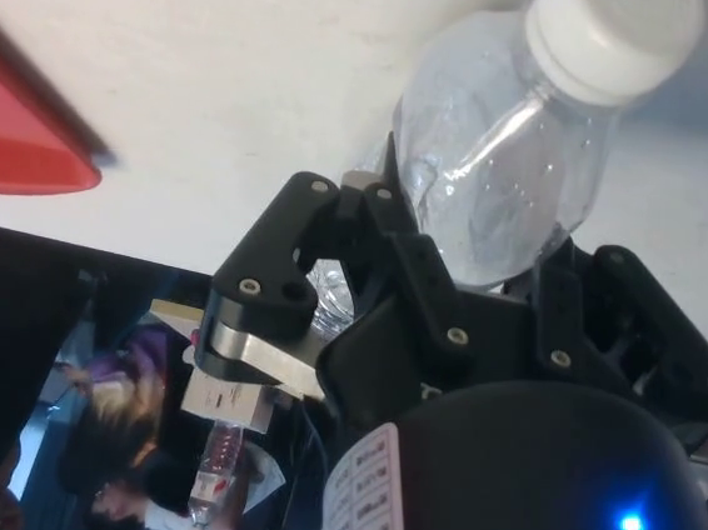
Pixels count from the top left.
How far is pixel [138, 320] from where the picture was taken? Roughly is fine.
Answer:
Roughly 215 cm.
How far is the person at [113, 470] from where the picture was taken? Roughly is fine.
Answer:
Roughly 282 cm.
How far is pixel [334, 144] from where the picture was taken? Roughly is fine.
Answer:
Roughly 35 cm.
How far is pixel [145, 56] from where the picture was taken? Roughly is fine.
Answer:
Roughly 32 cm.
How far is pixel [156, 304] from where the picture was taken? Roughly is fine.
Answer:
Roughly 134 cm.
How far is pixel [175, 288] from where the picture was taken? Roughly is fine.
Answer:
Roughly 218 cm.
